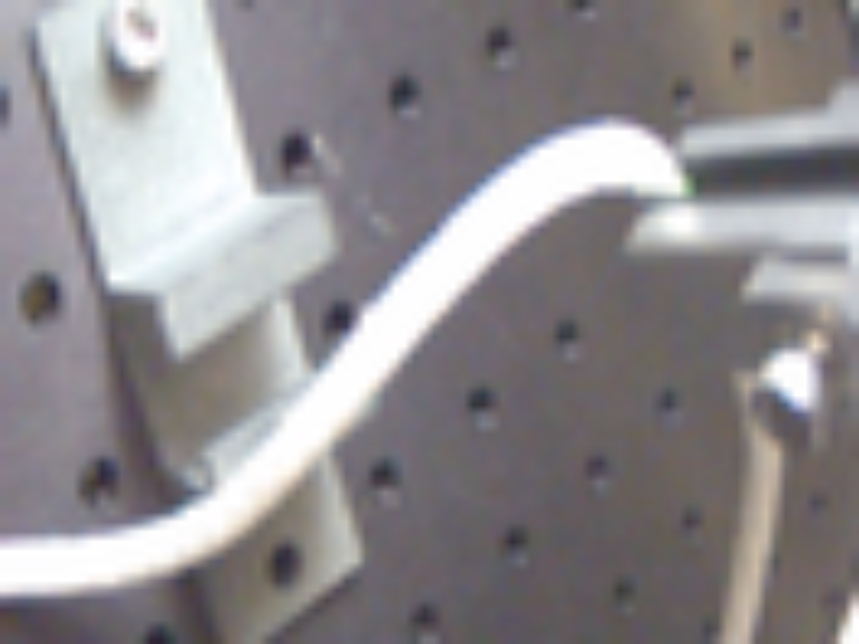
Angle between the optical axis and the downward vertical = 35 deg
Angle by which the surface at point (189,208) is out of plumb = 88 deg
